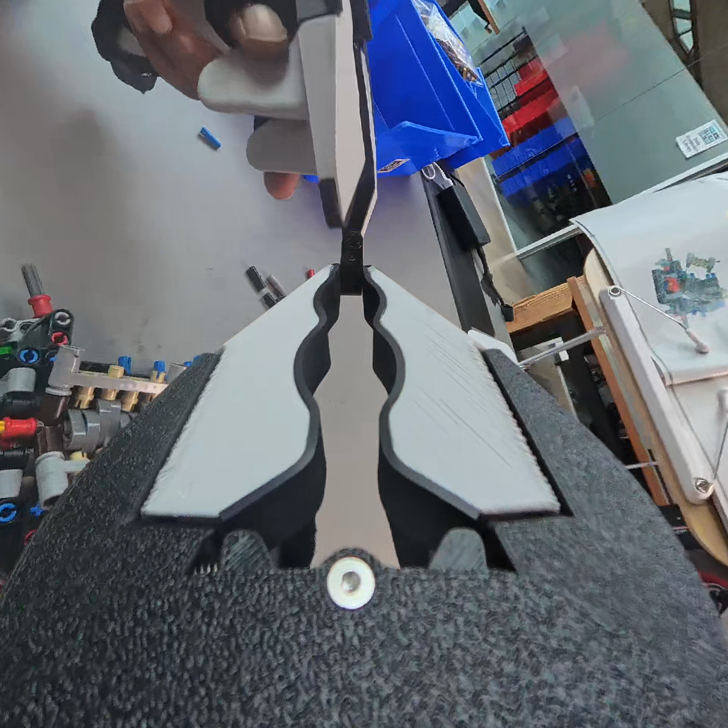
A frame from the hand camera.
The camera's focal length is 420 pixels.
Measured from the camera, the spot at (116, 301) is 19.4 cm away.
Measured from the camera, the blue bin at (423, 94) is 51.0 cm away.
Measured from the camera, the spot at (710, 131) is 327.5 cm away.
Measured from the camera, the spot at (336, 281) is 12.6 cm away.
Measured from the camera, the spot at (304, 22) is 12.0 cm away.
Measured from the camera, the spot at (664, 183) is 334.2 cm away.
